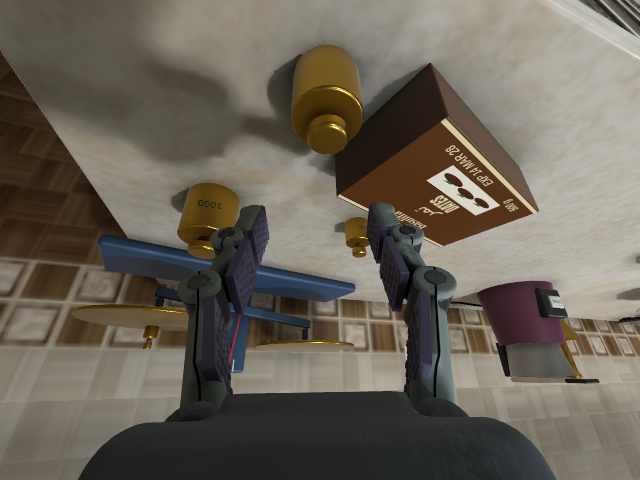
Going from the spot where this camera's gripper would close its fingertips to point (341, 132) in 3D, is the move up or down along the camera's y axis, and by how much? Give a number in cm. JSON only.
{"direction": "up", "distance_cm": 5.5}

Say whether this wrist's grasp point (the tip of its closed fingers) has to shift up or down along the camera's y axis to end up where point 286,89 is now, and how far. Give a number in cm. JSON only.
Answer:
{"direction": "up", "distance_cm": 9.9}

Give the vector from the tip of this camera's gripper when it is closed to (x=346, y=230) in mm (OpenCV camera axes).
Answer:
(34, -9, 181)

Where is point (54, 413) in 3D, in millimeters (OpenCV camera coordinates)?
(-436, 285, 428)

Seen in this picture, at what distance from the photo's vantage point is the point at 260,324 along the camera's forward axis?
0.591 metres

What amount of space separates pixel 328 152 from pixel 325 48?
5.8 cm

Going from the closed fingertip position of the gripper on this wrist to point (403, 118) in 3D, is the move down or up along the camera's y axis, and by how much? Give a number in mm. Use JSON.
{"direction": "up", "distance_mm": 74}

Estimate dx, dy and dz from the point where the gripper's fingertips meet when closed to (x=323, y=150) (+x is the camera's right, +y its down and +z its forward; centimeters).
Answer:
(0.3, -4.9, 0.9)

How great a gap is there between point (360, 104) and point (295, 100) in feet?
0.116

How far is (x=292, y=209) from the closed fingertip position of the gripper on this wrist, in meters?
0.170

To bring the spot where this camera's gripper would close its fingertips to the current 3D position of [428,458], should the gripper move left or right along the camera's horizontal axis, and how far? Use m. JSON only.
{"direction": "right", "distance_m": 0.018}

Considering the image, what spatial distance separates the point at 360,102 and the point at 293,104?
0.037 m

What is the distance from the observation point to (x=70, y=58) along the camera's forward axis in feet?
0.515

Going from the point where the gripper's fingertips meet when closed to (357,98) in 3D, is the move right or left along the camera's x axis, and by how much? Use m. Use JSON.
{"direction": "right", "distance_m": 0.021}

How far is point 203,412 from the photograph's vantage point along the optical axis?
59 millimetres

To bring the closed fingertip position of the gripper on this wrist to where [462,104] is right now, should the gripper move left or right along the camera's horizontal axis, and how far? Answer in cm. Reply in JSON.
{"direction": "right", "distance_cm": 9.7}

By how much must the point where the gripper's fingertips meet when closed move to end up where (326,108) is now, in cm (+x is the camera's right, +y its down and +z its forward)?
(0.5, -7.0, 0.3)

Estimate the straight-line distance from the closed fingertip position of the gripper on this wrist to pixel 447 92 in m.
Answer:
0.119

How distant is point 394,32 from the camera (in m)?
0.146

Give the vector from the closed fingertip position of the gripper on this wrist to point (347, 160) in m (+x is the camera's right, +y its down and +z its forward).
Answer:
(0.023, -0.059, 0.061)
